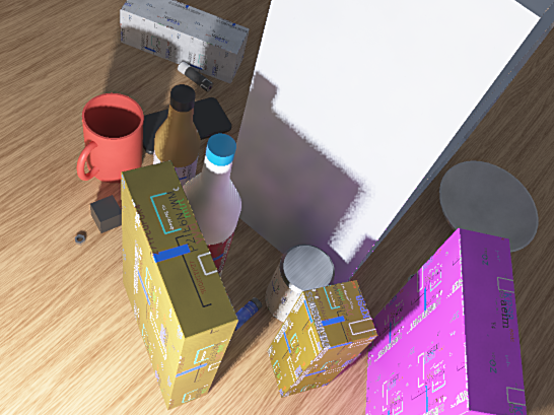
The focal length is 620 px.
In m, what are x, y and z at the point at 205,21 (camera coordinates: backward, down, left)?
(-1.038, -0.312, 0.120)

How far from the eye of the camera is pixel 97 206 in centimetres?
86.9

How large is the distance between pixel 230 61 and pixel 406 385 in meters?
0.60

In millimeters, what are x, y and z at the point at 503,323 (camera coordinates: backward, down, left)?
(-603, 114, -224)

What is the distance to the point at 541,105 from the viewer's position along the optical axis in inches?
47.94

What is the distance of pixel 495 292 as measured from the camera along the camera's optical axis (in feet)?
2.03

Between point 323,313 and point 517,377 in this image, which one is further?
point 323,313

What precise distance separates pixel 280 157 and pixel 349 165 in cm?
11.1

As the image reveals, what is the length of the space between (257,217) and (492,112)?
0.56m

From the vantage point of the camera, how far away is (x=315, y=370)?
729 mm

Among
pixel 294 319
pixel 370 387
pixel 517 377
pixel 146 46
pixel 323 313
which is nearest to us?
pixel 517 377

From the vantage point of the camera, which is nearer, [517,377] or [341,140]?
[517,377]

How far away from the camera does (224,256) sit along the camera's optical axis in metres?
0.80

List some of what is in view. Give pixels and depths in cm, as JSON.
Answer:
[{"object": "box", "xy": [447, 351], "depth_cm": 61.5}, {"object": "bowl", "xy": [488, 203], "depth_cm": 105.5}, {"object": "bottle", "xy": [179, 134], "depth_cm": 78.8}]

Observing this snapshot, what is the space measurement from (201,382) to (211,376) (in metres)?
0.01

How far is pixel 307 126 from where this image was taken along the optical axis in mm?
703

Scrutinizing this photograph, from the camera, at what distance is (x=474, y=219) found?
1.03 metres

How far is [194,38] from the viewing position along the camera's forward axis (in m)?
1.01
